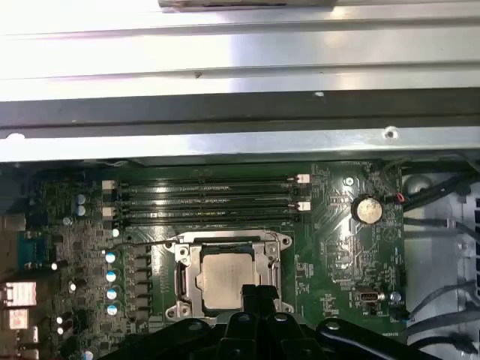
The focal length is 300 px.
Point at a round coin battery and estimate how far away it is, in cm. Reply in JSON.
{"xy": [368, 210], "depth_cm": 23.7}
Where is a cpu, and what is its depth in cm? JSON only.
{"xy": [225, 278], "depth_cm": 23.4}
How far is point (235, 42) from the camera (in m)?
0.27
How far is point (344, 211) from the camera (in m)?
0.24
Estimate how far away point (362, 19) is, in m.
0.27
